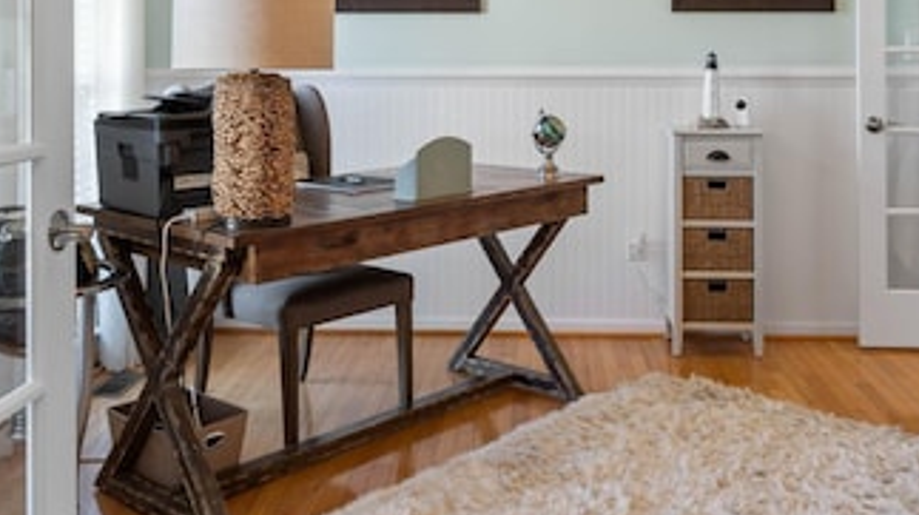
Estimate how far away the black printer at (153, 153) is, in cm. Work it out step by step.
Endpoints: (166, 93), (166, 219)
Actual size ≈ 30.8 cm
Size in pixels = 219 − 93 = 126 px
Focal length ≈ 940 px
Distance from the camera = focal length × actual size / size in pixels = 940 × 30.8 / 126 = 229.8 cm
